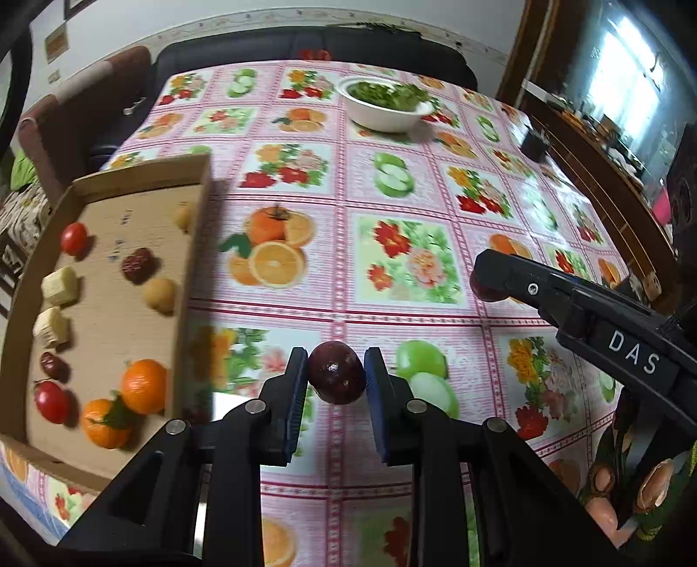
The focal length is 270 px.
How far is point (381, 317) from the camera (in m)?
0.197
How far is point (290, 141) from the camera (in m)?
0.311
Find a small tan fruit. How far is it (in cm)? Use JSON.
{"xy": [160, 294], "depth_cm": 16.0}
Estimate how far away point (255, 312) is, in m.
0.189
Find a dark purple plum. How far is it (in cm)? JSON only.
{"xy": [336, 374], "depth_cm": 10.8}
